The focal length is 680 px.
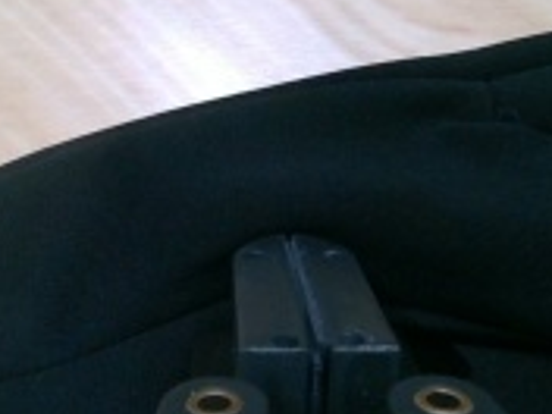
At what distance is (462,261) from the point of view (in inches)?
3.97

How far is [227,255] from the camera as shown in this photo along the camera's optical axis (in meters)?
0.10

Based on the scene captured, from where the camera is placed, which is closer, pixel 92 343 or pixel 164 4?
pixel 92 343

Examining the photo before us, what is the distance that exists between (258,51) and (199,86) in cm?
1.5

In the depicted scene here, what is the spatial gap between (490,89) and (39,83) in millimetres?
90

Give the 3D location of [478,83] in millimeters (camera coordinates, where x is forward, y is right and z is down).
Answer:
(125, 36, -22)

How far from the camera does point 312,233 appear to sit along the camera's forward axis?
0.347 ft

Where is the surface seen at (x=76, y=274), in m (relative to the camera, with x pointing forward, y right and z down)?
(0.099, -0.030, 0.010)

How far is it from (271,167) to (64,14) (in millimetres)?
74

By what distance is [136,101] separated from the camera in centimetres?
14.1

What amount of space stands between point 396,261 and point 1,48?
100 millimetres

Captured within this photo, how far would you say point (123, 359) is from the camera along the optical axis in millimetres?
96

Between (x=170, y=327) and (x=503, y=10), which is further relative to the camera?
(x=503, y=10)

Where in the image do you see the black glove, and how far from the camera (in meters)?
[446, 183], 0.106 meters

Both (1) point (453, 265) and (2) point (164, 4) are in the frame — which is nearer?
(1) point (453, 265)

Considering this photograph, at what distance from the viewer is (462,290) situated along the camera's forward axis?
0.10 metres

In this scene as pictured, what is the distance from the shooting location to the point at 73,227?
0.10 meters

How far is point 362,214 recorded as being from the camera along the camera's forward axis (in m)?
0.10
